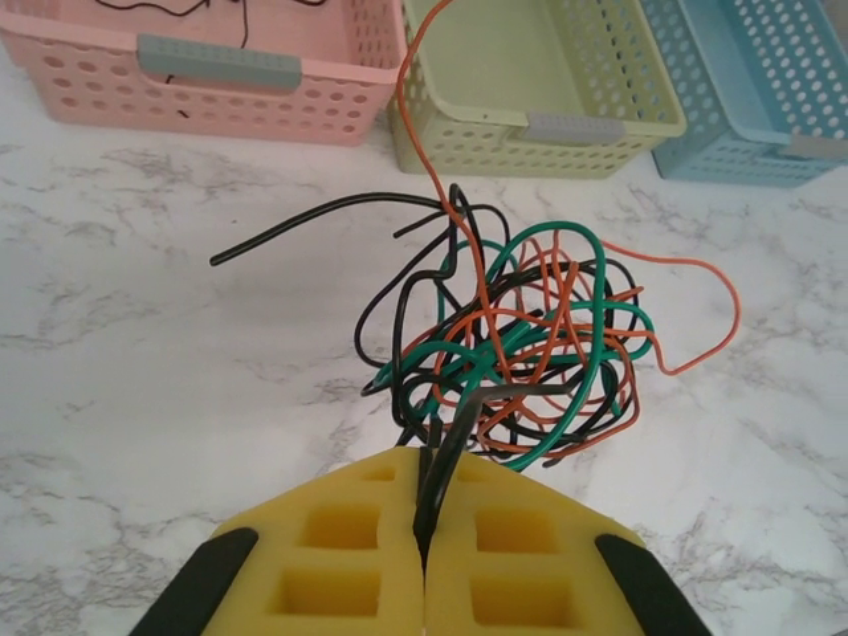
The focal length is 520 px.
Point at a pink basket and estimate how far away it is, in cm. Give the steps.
Position in the image: (74, 47)
Edge pixels: (28, 72), (396, 72)
Apparent size = 396 − 28 = 368 px
True size ≈ 19.4 cm
Distance = focal length × true size / apparent size = 520 × 19.4 / 368 = 27.4 cm
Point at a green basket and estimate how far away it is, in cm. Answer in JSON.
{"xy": [525, 86], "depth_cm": 45.0}
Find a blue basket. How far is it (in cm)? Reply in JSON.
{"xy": [758, 66], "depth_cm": 57.5}
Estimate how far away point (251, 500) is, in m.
0.275
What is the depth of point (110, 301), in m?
0.285
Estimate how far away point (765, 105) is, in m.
0.568
